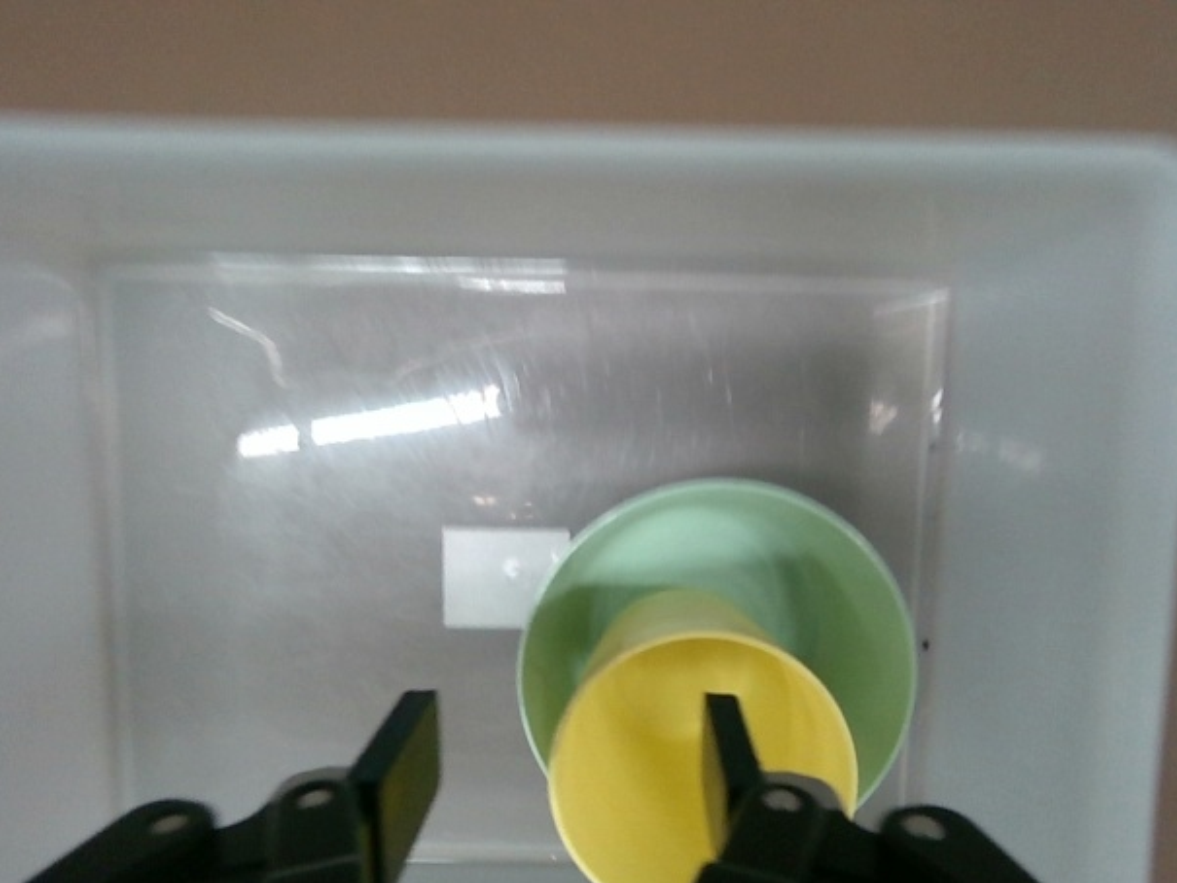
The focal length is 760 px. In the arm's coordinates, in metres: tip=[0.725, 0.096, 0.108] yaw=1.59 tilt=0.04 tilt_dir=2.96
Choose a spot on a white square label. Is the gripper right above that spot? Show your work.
White square label: pixel (497, 580)
Where the gripper would land: (572, 722)
Gap right in the image ≈ -0.031 m
Gap up in the image ≈ 0.020 m
Image right, in the arm's axes = (cos(yaw), sin(yaw)) = (cos(1.59), sin(1.59)) = (-0.019, 1.000)
Image up, in the arm's axes = (-sin(yaw), cos(yaw)) = (-1.000, -0.019)
Move = gap right × image right + gap up × image up = -0.031 × (-0.019, 1.000) + 0.020 × (-1.000, -0.019) = (-0.019, -0.031) m
New position = tip + move = (0.725, 0.096) + (-0.019, -0.031) = (0.706, 0.065) m
Distance to move = √((-0.019)² + (-0.031)²) = 0.036 m
Lined up (within 0.02 m)? 0.036 ≥ 0.02, so no
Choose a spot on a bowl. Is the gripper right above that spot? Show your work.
Bowl: pixel (765, 563)
Where the gripper would land: (572, 722)
Gap right in the image ≈ 0.064 m
Gap up in the image ≈ 0.025 m
Image right, in the arm's axes = (cos(yaw), sin(yaw)) = (cos(1.59), sin(1.59)) = (-0.019, 1.000)
Image up, in the arm's axes = (-sin(yaw), cos(yaw)) = (-1.000, -0.019)
Move = gap right × image right + gap up × image up = 0.064 × (-0.019, 1.000) + 0.025 × (-1.000, -0.019) = (-0.026, 0.064) m
New position = tip + move = (0.725, 0.096) + (-0.026, 0.064) = (0.699, 0.160) m
Distance to move = √((-0.026)² + 0.064²) = 0.069 m
Lined up (within 0.02 m)? 0.069 ≥ 0.02, so no
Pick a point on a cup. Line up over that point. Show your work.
Cup: pixel (658, 773)
Where the gripper would land: (572, 722)
Gap right in the image ≈ 0.023 m
Gap up in the image ≈ -0.037 m
Image right, in the arm's axes = (cos(yaw), sin(yaw)) = (cos(1.59), sin(1.59)) = (-0.019, 1.000)
Image up, in the arm's axes = (-sin(yaw), cos(yaw)) = (-1.000, -0.019)
Move = gap right × image right + gap up × image up = 0.023 × (-0.019, 1.000) + (-0.037) × (-1.000, -0.019) = (0.037, 0.024) m
New position = tip + move = (0.725, 0.096) + (0.037, 0.024) = (0.762, 0.120) m
Distance to move = √(0.037² + 0.024²) = 0.044 m
Lined up to begin with (within 0.02 m)? 0.044 ≥ 0.02, so no
